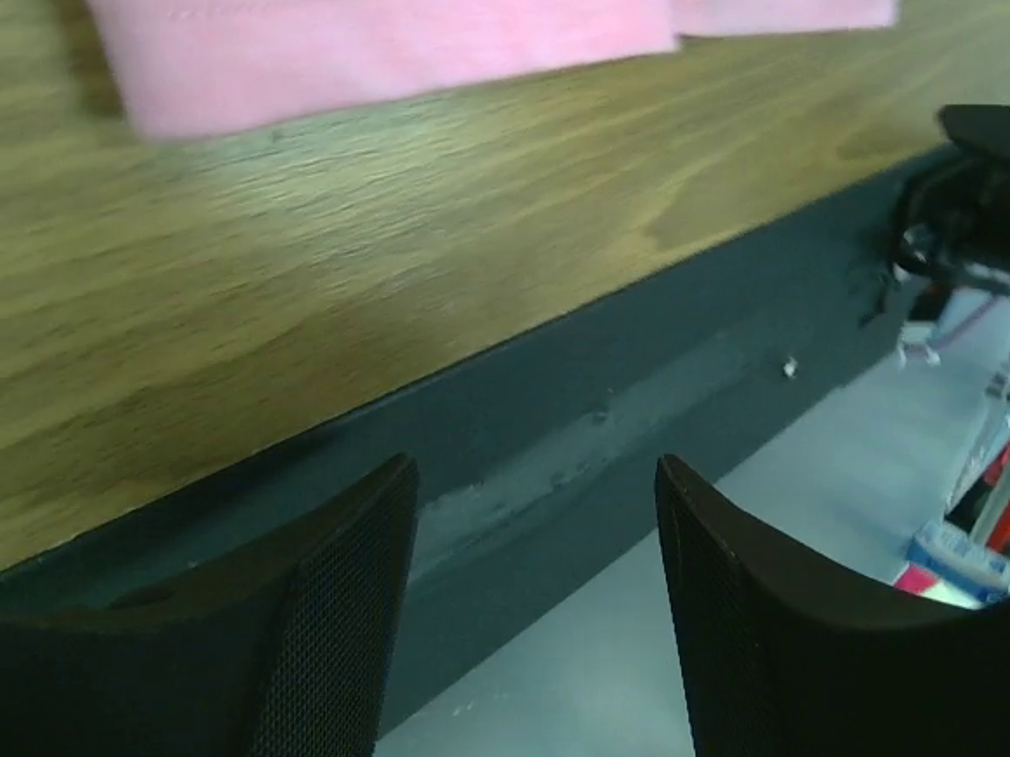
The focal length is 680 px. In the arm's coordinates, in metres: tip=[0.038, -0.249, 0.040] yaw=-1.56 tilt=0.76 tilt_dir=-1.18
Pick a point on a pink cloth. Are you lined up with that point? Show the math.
Pink cloth: at (221, 47)
Going straight down, the gripper lands at: (446, 394)
Gap right in the image ~ -0.032 m
Gap up in the image ~ 0.083 m
Image right, in the arm's axes = (cos(yaw), sin(yaw)) = (cos(-1.56), sin(-1.56)) = (0.011, -1.000)
Image up, in the arm's axes = (-sin(yaw), cos(yaw)) = (1.000, 0.011)
Move = gap right * image right + gap up * image up = -0.032 * (0.011, -1.000) + 0.083 * (1.000, 0.011) = (0.083, 0.033) m
Goal = tip + move = (0.038, -0.249) + (0.083, 0.033) = (0.121, -0.216) m
Distance to move = sqrt(0.083**2 + 0.033**2) = 0.089 m
Lined up (within 0.02 m)? 0.089 >= 0.02, so no
